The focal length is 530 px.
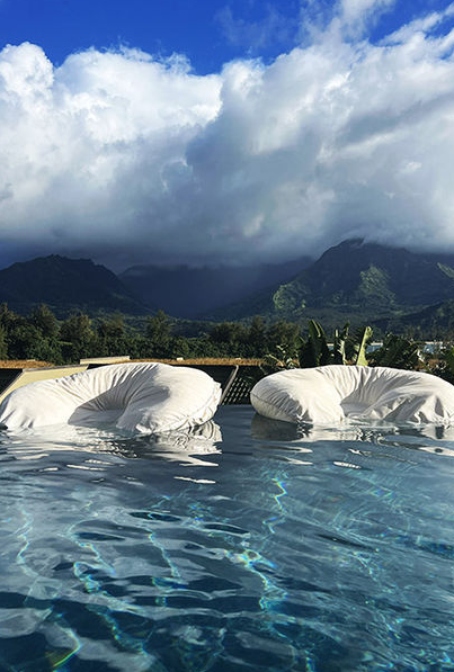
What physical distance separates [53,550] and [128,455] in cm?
188

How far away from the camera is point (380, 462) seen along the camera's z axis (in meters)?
4.12

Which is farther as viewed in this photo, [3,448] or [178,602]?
[3,448]

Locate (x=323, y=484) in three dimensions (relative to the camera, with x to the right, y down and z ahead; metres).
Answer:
(0.62, 0.96, 3.49)

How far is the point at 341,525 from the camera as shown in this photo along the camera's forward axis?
274cm

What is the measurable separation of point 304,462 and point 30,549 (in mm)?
2253

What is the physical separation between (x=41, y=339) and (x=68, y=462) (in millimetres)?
34262

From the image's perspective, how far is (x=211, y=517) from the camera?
282cm

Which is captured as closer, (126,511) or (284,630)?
(284,630)

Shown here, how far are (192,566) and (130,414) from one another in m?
3.08

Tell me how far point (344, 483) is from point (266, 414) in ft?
8.34

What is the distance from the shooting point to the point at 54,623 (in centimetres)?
177

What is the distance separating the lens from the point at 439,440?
4.98m

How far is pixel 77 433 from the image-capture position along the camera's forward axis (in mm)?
5094

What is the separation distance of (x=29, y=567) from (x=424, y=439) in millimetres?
3851

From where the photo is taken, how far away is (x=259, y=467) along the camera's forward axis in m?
3.93

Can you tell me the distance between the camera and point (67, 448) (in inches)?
177

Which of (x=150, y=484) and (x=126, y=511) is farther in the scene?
(x=150, y=484)

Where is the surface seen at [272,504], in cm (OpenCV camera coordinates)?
(25, 95, 305)

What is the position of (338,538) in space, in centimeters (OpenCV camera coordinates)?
(52, 94, 254)

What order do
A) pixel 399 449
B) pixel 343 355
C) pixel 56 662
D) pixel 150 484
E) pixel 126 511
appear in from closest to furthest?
1. pixel 56 662
2. pixel 126 511
3. pixel 150 484
4. pixel 399 449
5. pixel 343 355

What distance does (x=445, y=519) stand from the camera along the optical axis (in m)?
2.85

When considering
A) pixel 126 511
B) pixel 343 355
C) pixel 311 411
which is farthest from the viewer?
pixel 343 355
